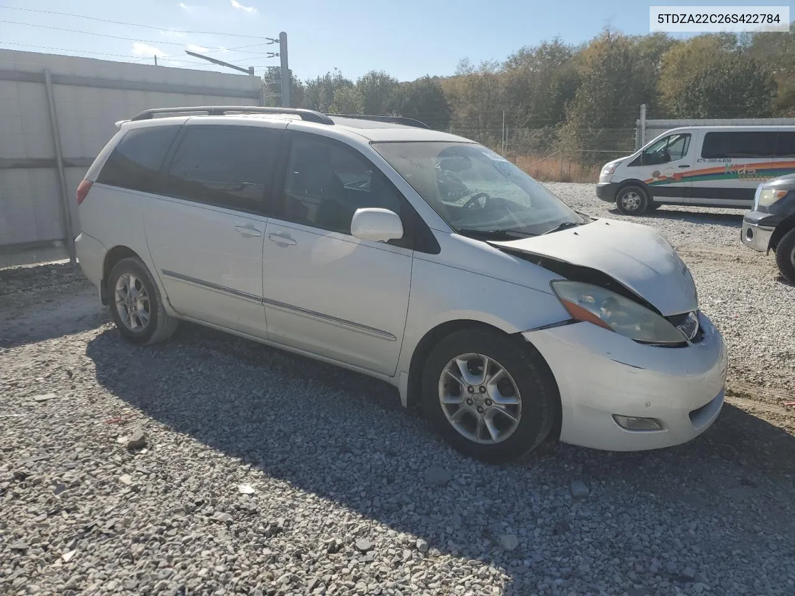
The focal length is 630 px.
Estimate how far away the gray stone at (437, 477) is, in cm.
336.3
